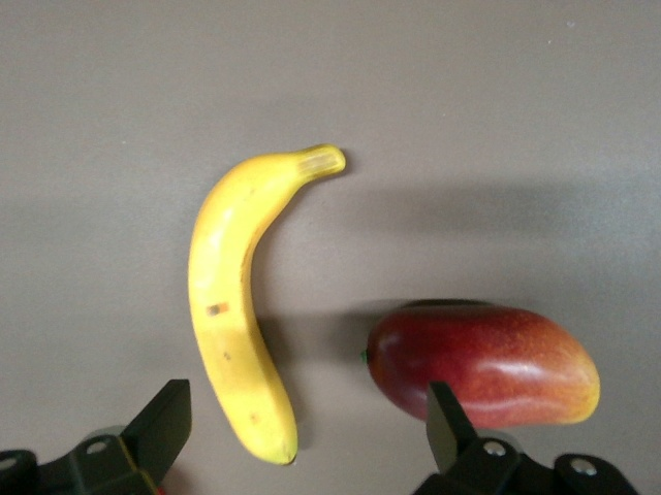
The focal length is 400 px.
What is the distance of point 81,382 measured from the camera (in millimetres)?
272

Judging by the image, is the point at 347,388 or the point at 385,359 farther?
the point at 347,388

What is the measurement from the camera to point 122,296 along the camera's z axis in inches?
10.38

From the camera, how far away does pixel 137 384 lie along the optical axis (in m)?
0.27

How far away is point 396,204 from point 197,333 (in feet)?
0.45

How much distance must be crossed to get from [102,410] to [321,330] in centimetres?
16.4

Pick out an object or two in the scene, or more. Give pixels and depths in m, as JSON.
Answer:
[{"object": "banana", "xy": [232, 308], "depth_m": 0.223}]

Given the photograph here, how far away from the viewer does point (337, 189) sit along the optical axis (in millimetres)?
244

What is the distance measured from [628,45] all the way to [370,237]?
7.03 inches

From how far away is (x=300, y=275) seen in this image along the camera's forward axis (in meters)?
0.25

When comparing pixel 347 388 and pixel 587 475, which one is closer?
pixel 587 475

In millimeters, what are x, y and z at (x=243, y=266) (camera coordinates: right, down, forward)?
(-51, 8, 226)

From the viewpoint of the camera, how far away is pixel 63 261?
0.27 meters

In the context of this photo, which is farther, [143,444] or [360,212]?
[360,212]

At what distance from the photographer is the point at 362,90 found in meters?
0.24

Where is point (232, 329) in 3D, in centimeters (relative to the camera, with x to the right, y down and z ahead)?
(-5.6, 4.3, 22.2)

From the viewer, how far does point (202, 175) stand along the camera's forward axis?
0.25m

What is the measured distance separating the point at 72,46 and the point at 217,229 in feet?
0.52
